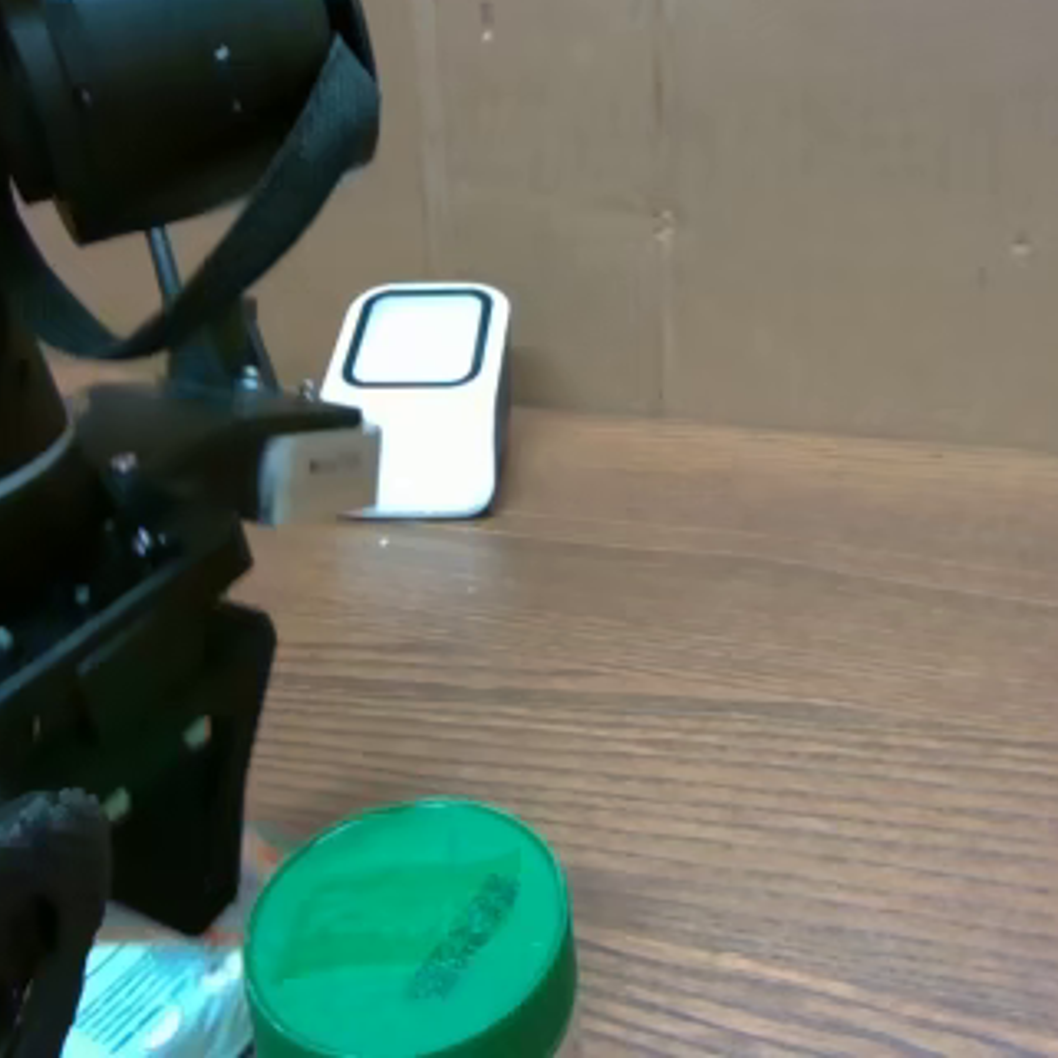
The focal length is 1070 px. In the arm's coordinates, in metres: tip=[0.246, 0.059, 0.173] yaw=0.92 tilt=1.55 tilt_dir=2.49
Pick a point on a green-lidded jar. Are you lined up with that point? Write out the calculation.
Green-lidded jar: pixel (410, 927)
Where the gripper would land if lowered vertically: below the image
Error right in the image ≈ -0.045 m
Error up in the image ≈ 0.082 m
Image right, in the arm's axes = (cos(yaw), sin(yaw)) = (cos(0.92), sin(0.92)) = (0.606, 0.796)
Image up, in the arm's axes = (-sin(yaw), cos(yaw)) = (-0.796, 0.606)
Move = error right × image right + error up × image up = -0.045 × (0.606, 0.796) + 0.082 × (-0.796, 0.606) = (-0.093, 0.014) m
Target = tip + move = (0.246, 0.059) + (-0.093, 0.014) = (0.153, 0.073) m
Distance to move = √((-0.093)² + 0.014²) = 0.094 m
Lined up (within 0.02 m)? 0.094 ≥ 0.02, so no
